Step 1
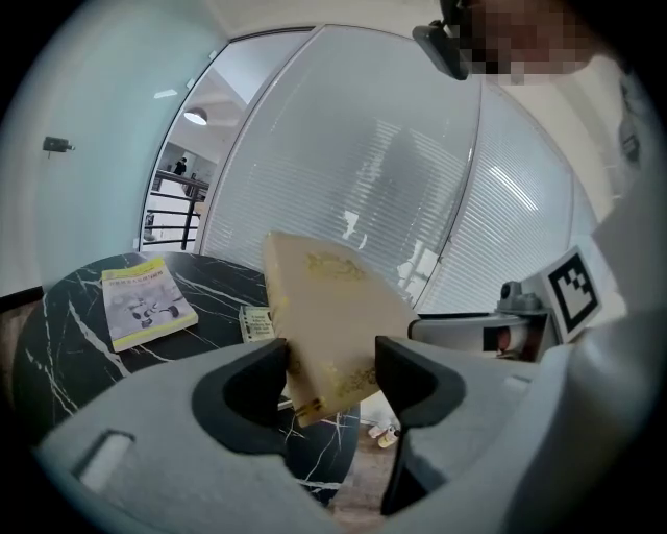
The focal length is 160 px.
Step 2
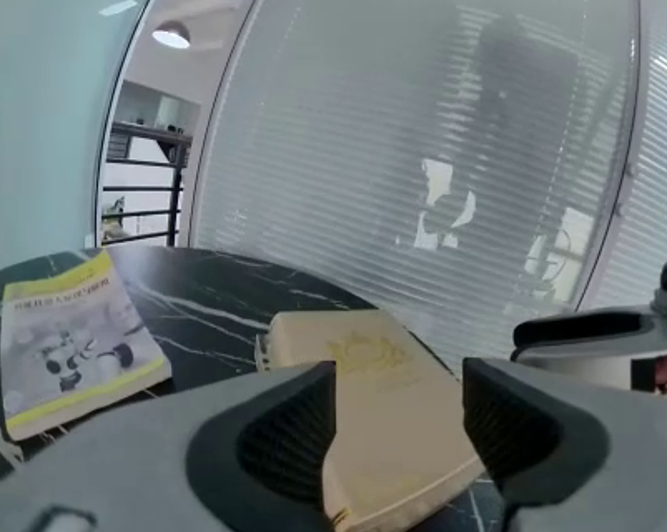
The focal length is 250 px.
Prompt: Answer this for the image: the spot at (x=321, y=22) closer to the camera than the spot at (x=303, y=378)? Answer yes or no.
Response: no

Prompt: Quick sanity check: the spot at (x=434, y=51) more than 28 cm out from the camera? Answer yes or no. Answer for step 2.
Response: yes

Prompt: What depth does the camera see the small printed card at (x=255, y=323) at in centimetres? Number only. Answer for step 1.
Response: 33.3

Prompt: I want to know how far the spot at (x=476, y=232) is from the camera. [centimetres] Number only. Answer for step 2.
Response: 47.8

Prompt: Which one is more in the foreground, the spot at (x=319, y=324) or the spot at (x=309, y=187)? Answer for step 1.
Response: spot at (x=319, y=324)

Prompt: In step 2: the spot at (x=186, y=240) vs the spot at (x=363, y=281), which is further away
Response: spot at (x=186, y=240)

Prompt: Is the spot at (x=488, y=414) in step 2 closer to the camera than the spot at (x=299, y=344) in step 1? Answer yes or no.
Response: yes

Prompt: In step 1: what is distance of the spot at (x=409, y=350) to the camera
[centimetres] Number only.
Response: 6.8

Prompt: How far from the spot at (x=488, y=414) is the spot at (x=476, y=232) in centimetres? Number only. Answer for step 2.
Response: 50.2

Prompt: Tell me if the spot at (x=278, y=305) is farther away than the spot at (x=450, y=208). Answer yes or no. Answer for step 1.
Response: no

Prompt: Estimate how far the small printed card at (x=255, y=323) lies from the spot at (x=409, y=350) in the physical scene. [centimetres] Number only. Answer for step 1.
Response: 35.6

